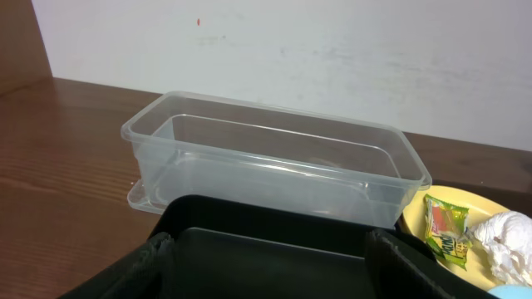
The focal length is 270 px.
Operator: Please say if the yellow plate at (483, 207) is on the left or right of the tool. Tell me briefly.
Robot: Pretty sure it's right.
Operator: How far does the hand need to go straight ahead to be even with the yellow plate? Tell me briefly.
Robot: Roughly 0.236 meters ahead of the tips.
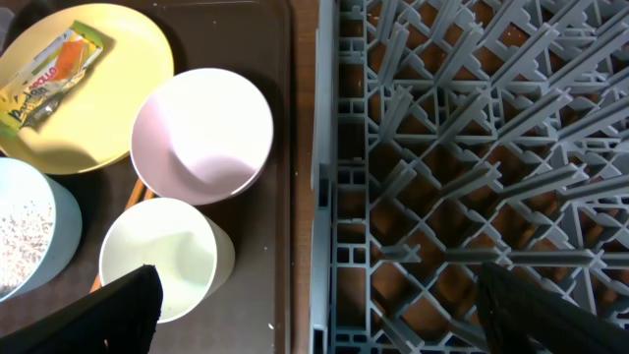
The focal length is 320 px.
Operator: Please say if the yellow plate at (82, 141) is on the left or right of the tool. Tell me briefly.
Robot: Pretty sure it's left.
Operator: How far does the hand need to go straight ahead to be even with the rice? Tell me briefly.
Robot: Roughly 0.162 meters ahead of the tips.
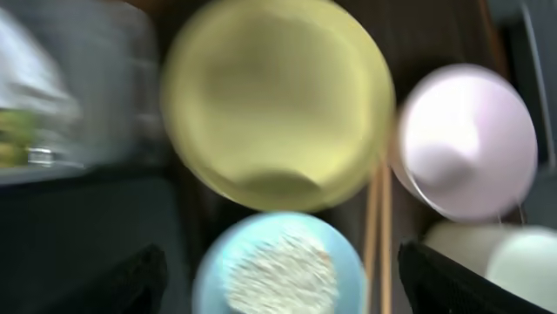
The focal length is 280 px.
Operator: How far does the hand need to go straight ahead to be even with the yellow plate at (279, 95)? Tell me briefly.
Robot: Roughly 0.179 meters ahead of the tips.
